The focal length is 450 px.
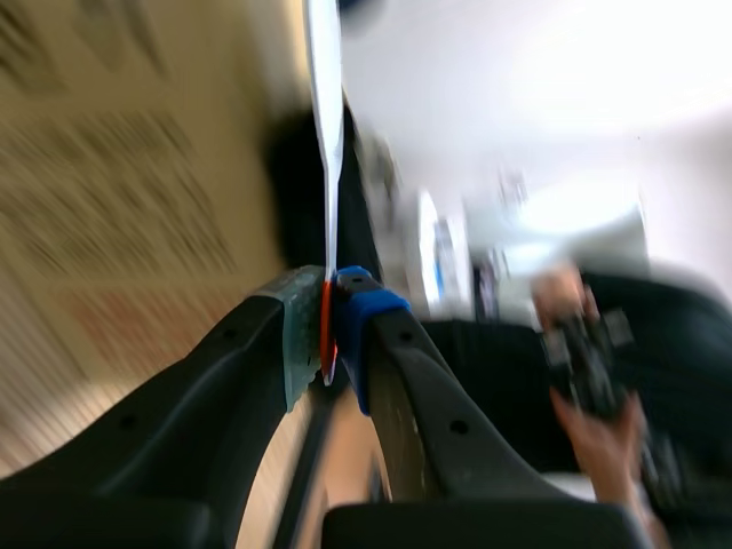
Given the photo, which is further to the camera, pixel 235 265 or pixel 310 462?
pixel 310 462

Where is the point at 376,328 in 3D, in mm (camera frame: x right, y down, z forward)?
(1, 11, 88)

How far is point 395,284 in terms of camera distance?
7.777 feet

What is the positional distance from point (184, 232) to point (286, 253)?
29 millimetres

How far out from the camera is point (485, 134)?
83.80 inches

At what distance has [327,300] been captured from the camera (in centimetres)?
11.4

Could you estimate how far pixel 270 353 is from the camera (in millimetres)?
88

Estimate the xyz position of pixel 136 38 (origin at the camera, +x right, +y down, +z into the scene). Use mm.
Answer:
(-51, -50, 95)

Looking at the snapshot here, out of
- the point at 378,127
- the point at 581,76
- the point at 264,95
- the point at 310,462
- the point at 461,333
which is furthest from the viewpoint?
the point at 378,127

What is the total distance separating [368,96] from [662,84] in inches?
44.34

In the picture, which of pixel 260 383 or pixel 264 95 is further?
pixel 264 95

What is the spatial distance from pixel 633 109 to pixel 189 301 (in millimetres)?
2209

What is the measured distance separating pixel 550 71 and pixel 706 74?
22.62 inches

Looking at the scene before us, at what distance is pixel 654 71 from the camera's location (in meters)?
1.61

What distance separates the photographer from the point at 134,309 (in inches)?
5.79

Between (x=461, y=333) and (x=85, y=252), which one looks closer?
(x=85, y=252)

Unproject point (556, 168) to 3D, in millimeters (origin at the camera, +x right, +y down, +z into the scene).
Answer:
(961, -542, 2338)

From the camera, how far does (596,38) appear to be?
1429mm

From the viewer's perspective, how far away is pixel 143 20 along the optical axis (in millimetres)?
92

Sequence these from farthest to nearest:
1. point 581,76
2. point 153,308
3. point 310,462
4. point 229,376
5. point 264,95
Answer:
point 581,76 > point 310,462 > point 153,308 > point 264,95 > point 229,376

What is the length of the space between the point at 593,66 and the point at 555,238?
137.7 centimetres

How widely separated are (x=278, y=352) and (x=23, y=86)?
0.09 m

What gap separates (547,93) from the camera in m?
1.76
